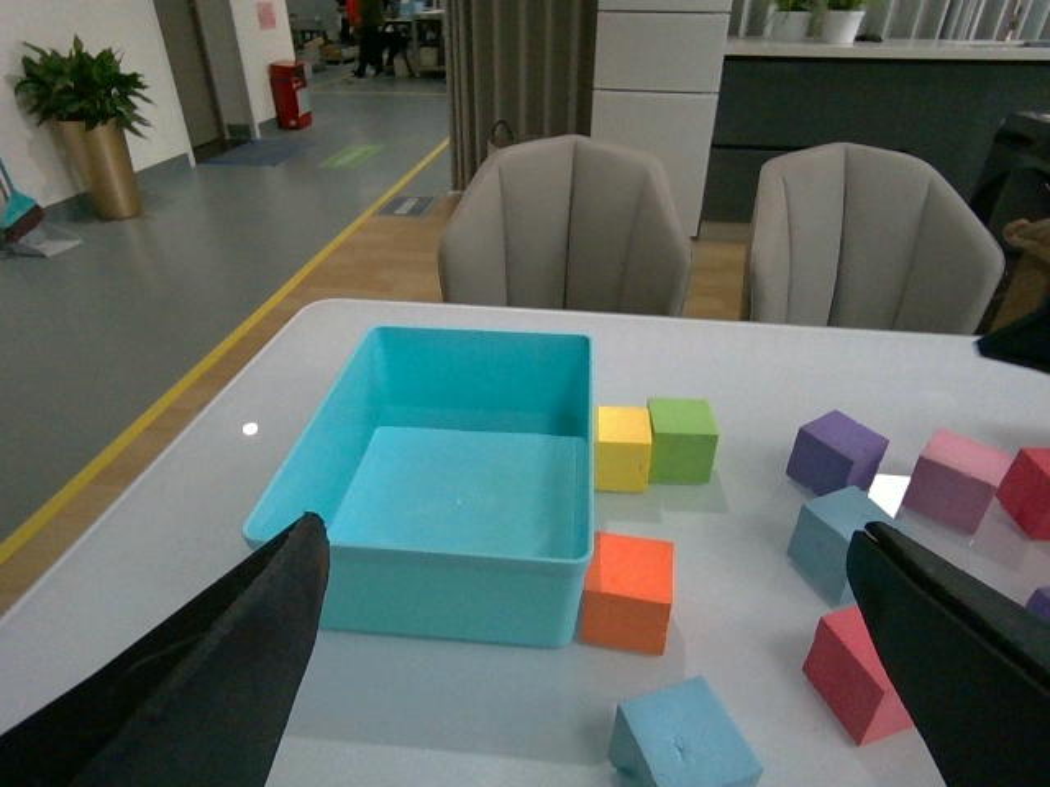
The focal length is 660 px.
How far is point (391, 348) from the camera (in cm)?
69.9
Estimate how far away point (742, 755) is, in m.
0.354
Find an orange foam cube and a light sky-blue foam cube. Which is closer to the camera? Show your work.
Orange foam cube: pixel (629, 586), depth: about 45.3 cm
Light sky-blue foam cube: pixel (676, 738), depth: about 36.2 cm
Comparison: 36.2 < 45.3
Closer: light sky-blue foam cube
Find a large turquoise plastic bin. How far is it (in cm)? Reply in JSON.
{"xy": [443, 463], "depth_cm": 66.3}
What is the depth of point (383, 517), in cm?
59.6
